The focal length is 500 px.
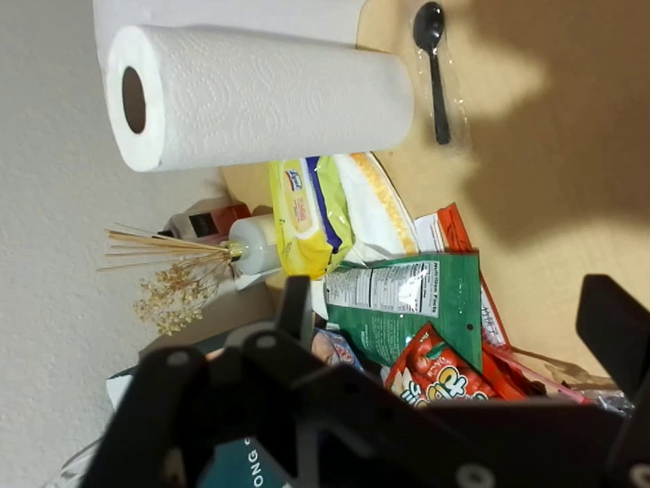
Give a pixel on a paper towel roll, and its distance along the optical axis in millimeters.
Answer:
[278, 101], 401 millimeters

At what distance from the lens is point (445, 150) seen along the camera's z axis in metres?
0.50

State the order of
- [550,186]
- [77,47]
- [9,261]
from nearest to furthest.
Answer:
[550,186], [9,261], [77,47]

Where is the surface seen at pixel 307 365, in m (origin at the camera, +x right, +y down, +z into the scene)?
(-0.004, 0.026, 0.105)

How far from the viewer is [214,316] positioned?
0.73 metres

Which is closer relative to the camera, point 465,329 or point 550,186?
point 550,186

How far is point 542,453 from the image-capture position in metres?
0.08

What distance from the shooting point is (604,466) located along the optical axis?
78mm

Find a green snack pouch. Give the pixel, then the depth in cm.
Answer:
(374,329), 55.5 cm

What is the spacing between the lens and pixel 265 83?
39.0 cm

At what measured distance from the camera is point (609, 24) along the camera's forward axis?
373mm

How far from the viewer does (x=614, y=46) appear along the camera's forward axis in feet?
1.23

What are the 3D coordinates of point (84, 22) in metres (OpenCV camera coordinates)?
(-0.358, -0.332, 0.768)

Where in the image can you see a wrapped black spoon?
(435, 80)

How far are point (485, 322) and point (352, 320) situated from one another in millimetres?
153

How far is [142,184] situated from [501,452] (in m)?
0.72

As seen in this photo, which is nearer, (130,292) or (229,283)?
(130,292)

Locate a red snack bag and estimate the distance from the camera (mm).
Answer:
(440, 373), 496 mm

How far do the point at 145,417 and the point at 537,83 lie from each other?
0.43 meters

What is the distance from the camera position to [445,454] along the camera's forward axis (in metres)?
0.07

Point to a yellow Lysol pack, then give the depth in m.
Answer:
[308,217], 0.602 m

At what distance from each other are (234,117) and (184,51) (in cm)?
5.5
